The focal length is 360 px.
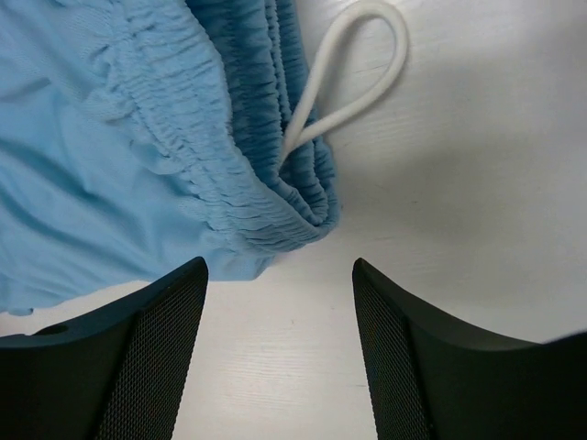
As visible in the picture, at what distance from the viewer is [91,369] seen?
6.6cm

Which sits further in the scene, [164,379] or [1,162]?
[1,162]

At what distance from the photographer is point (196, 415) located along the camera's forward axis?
393mm

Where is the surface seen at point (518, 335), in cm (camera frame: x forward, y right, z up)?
(21.8, 13.8, -6.7)

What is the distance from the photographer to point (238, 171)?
153mm

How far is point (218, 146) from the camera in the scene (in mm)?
149

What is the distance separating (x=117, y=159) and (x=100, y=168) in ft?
0.056

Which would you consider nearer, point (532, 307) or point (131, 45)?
point (131, 45)

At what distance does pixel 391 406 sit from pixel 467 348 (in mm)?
44

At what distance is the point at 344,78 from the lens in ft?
0.578

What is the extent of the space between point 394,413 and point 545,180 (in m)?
0.144

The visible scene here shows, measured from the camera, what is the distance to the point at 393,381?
0.090 m

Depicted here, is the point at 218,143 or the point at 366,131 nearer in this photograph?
the point at 218,143

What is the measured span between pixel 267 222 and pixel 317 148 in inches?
1.93

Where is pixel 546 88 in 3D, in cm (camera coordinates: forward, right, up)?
(15.3, 10.9, 5.9)

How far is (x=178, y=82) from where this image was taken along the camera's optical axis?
0.455ft

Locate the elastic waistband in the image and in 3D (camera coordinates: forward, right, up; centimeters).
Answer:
[266, 183], at (17.1, -1.3, 2.0)

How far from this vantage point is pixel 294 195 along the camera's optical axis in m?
0.176
